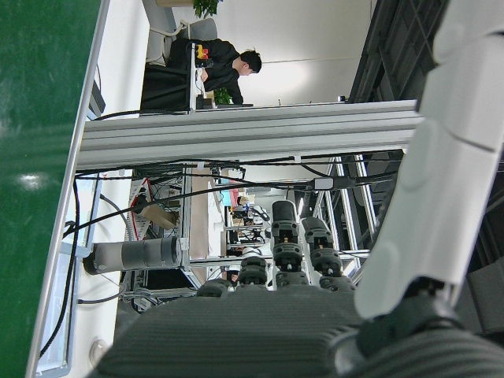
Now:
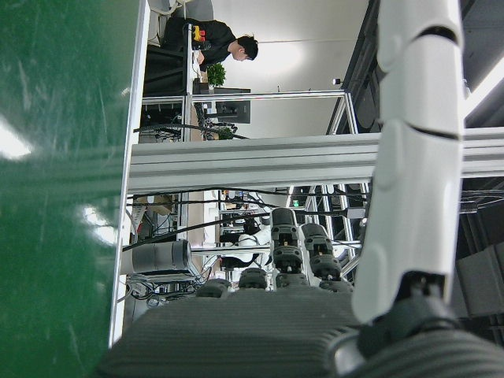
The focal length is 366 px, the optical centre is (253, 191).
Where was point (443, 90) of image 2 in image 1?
moved
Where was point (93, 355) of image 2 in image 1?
[20, 270]
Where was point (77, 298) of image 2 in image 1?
[0, 207]
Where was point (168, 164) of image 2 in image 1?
[136, 136]
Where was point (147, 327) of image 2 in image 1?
on the gripper
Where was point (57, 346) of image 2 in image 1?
out of view
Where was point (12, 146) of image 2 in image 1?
out of view
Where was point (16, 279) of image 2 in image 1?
out of view
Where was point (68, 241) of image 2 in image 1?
out of view
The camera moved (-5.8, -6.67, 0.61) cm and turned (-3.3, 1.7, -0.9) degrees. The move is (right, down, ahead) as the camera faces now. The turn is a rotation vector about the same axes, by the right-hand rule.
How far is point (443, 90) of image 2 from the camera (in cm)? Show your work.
Match in image 1: it moved, so can't triangulate
Estimated depth: about 6.8 cm
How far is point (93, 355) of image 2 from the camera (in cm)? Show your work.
Match in image 1: (20, 270)
Lens distortion: small
With the camera's turn undone = (20, 270) rotated by (3.3, -1.7, 0.9) degrees = (6, 246)
Parallax in y = 246 - 355 = -109 px
Pixels from centre = 246 - 191 = 55 px
Depth = (focal length * move down - pixels from centre * move ahead) / parallax = (366 * (-6.67) - 55 * 0.61) / (-109) = (-2441.22 - 33.55) / (-109) = -2474.77 / (-109) = 22.7 cm
